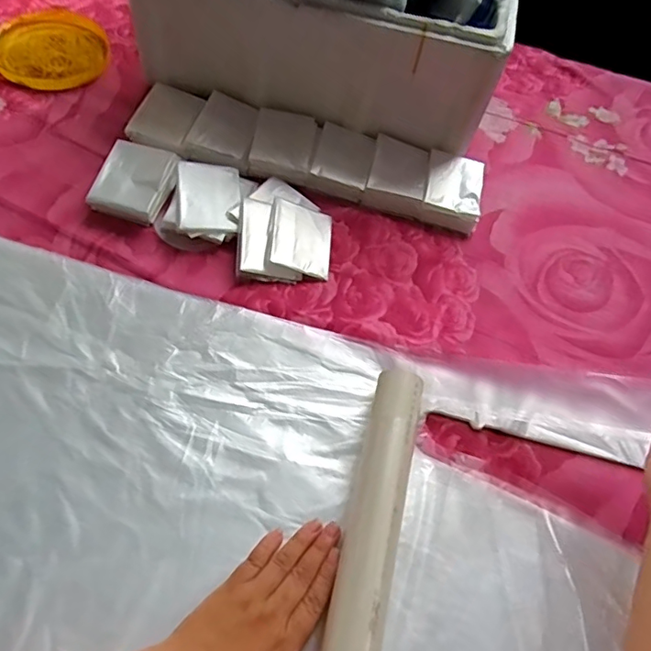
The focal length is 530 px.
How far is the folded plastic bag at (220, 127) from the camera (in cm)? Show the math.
Edges: (225, 94), (208, 163)
Real size ≈ 7.9 cm
Apparent size = sqrt((225 - 208)^2 + (163 - 94)^2) = 71 px
Depth = focal length * real size / apparent size = 530 * 7.9 / 71 = 59.0 cm
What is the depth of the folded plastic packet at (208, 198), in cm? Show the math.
Edges: (207, 164), (207, 235)
Real size ≈ 7.3 cm
Apparent size = 235 - 164 = 71 px
Depth = focal length * real size / apparent size = 530 * 7.3 / 71 = 54.5 cm
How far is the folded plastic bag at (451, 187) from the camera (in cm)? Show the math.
Edges: (460, 156), (447, 229)
Real size ≈ 8.4 cm
Apparent size = sqrt((460 - 447)^2 + (229 - 156)^2) = 74 px
Depth = focal length * real size / apparent size = 530 * 8.4 / 74 = 60.2 cm
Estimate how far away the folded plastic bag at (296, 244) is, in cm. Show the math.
Edges: (276, 199), (326, 280)
Real size ≈ 9.9 cm
Apparent size = sqrt((326 - 276)^2 + (280 - 199)^2) = 95 px
Depth = focal length * real size / apparent size = 530 * 9.9 / 95 = 55.2 cm
